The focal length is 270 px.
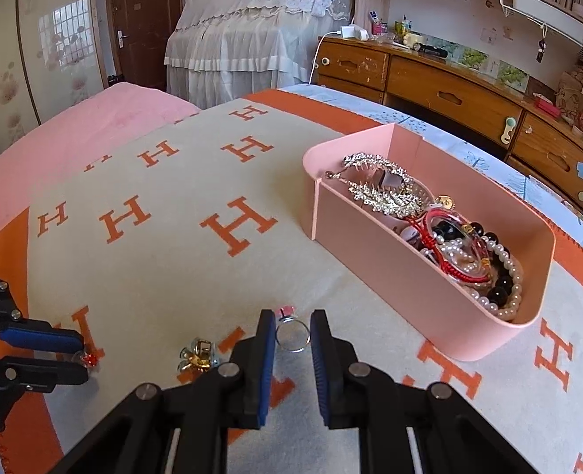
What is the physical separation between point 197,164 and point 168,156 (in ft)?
0.170

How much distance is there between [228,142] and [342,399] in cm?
28.7

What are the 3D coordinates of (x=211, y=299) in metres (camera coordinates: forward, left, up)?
(0.152, 0.048, -0.037)

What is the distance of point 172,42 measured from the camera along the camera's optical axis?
5.208ft

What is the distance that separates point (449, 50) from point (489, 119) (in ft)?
2.138

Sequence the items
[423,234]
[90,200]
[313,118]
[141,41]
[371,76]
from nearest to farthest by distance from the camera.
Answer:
[423,234], [90,200], [313,118], [371,76], [141,41]

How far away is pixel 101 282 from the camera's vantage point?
157mm

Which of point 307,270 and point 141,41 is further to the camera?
point 141,41

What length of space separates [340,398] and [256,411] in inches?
0.97

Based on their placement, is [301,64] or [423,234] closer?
[423,234]

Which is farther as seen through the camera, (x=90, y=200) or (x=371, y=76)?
(x=371, y=76)

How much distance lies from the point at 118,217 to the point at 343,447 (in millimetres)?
239

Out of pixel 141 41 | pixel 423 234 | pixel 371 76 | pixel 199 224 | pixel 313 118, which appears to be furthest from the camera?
pixel 141 41

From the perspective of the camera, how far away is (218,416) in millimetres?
57

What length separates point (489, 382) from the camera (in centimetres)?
10.8

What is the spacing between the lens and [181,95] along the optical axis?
1798mm

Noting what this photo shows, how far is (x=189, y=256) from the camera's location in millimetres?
175

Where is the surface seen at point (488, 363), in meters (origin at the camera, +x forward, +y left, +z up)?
(0.117, -0.118, -0.074)

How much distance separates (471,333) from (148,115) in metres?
0.974

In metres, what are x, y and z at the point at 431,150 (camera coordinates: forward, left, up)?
(0.205, -0.122, 0.076)

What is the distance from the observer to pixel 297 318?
14.4 centimetres

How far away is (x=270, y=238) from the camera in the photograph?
0.187 meters

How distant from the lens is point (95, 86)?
5.404ft
